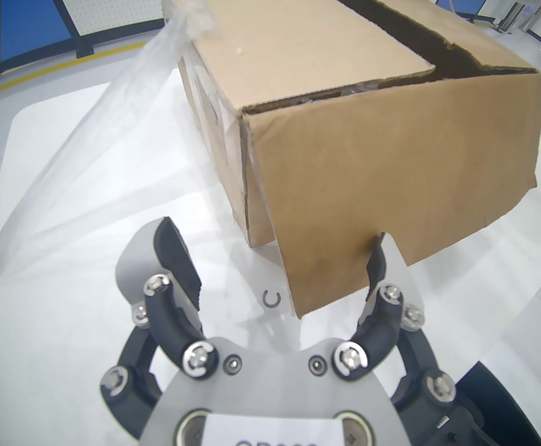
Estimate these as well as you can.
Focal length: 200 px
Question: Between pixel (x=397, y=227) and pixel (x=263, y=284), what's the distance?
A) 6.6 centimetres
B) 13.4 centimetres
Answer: B)

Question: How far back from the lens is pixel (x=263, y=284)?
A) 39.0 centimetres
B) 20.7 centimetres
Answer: B)

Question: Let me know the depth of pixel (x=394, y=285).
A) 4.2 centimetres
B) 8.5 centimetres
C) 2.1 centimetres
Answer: B)

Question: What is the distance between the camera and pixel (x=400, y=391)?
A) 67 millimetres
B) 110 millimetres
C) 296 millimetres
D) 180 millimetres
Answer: A)

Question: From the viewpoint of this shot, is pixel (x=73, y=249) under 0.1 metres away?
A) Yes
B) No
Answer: B)

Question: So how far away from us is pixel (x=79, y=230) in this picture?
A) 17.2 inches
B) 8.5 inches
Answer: B)

